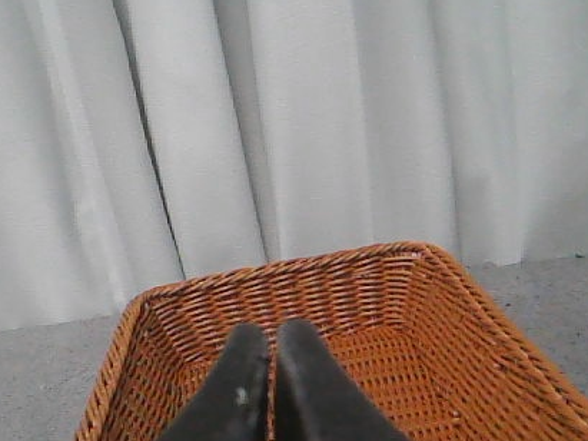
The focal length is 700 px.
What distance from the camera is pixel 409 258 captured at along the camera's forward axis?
55.2 centimetres

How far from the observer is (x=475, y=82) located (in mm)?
661

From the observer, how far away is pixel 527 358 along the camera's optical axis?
0.37 metres

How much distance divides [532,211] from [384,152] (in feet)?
0.48

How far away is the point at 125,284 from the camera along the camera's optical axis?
0.69m

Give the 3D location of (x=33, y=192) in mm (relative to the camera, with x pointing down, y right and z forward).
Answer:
(-27, -248, 664)

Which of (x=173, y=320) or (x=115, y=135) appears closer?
(x=173, y=320)

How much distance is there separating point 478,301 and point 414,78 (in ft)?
0.87

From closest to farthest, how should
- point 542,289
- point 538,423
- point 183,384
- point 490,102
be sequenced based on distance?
point 538,423
point 183,384
point 542,289
point 490,102

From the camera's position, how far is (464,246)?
702 mm

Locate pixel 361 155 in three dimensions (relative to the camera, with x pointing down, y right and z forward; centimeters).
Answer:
(-6.0, 6.2, 64.9)

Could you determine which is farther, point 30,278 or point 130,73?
point 30,278

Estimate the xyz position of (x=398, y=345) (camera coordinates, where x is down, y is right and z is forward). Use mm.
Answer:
(91, 76, 521)

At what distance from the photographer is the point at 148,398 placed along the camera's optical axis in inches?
17.83

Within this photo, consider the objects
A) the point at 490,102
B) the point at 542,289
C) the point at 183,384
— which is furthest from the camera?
the point at 490,102

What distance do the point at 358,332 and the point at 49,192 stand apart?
327 mm

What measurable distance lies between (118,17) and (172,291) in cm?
25.9

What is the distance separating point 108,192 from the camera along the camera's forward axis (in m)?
0.65

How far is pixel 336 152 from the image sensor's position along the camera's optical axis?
65.4 cm

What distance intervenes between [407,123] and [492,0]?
5.06 inches

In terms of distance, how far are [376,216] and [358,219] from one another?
0.058 ft

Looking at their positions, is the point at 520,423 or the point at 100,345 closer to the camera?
the point at 520,423

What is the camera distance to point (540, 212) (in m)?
0.66
